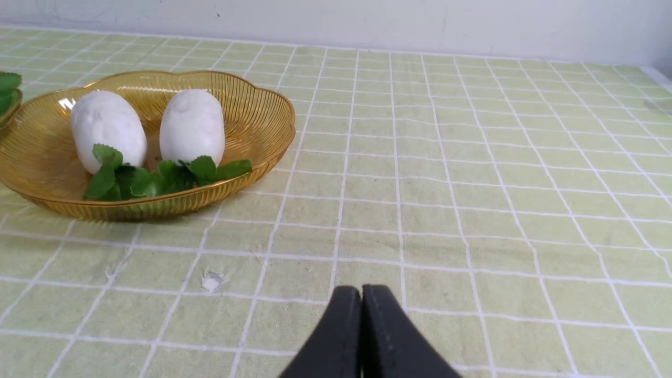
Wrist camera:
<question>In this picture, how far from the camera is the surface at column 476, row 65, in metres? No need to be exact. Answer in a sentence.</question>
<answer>Along the camera's viewing axis, the surface at column 476, row 65 is 0.69 m out.</answer>
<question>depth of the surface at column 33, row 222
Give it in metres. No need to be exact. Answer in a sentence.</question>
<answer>Looking through the camera, the surface at column 33, row 222 is about 0.35 m away.</answer>
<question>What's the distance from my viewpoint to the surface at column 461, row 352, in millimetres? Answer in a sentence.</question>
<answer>The distance from the camera to the surface at column 461, row 352 is 279 mm.</answer>
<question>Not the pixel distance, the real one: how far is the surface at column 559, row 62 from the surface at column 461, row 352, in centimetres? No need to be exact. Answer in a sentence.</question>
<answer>From the surface at column 559, row 62 to the surface at column 461, row 352 it is 58 cm.</answer>
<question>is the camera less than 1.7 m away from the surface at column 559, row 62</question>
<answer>Yep</answer>
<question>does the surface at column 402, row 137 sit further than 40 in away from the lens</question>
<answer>Nope</answer>
